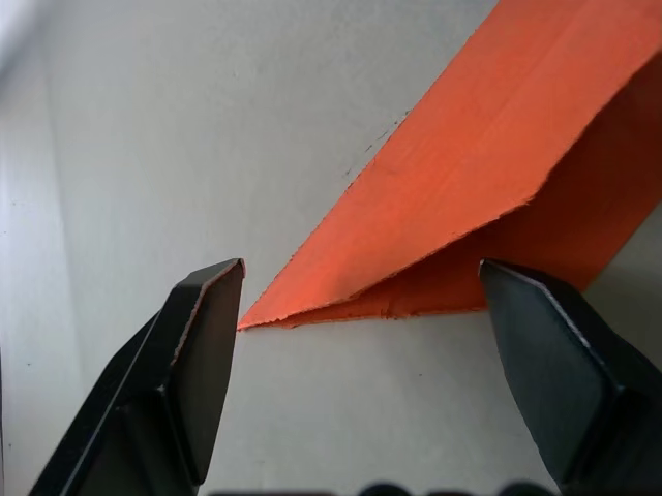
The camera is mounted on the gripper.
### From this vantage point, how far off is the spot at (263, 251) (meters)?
0.149 meters

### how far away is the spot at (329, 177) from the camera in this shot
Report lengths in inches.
5.7 inches

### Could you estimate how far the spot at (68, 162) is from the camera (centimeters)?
24.7 centimeters

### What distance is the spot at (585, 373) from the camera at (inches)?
2.5 inches

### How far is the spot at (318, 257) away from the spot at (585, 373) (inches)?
3.3 inches

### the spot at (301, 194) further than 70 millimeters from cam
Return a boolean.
True

